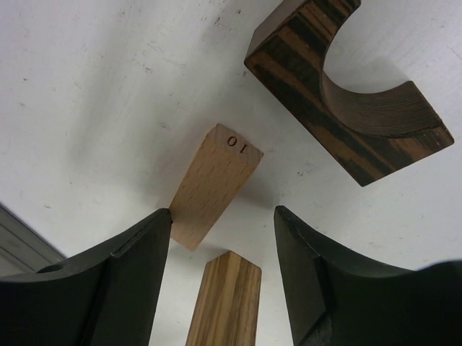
**Question:** If the light tan wooden block at <225, 161> were spun around to face directly away from the dark notched block at <376, 133>, which side of the picture would it be facing, right or left?
**Answer:** left

**Question:** If this photo were rotated a quarter turn clockwise, would the light tan wooden block at <225, 161> end up below or above the dark notched block at <376, 133>?
**Answer:** above

